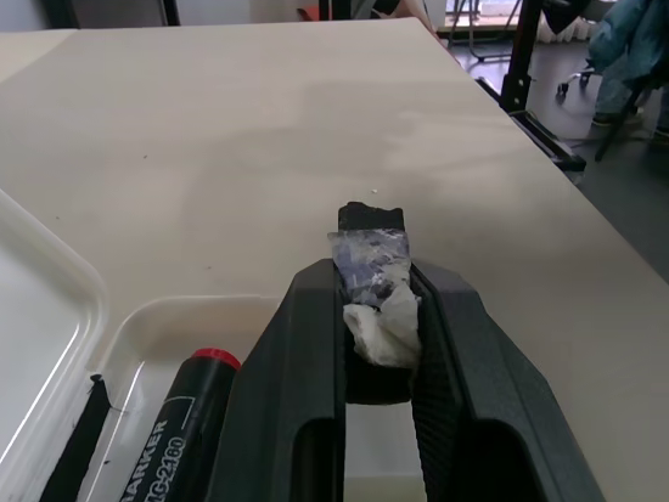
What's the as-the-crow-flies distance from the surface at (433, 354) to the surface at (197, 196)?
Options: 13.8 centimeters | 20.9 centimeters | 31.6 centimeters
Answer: 20.9 centimeters
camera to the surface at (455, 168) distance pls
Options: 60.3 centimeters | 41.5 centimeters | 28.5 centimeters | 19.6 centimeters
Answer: 28.5 centimeters
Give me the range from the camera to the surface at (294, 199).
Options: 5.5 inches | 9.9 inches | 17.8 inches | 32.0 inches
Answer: 9.9 inches
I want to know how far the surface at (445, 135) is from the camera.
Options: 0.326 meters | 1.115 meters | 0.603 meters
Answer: 0.326 meters
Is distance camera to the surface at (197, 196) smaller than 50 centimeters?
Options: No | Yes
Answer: Yes
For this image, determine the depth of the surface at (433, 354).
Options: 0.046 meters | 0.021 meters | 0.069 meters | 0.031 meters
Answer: 0.069 meters
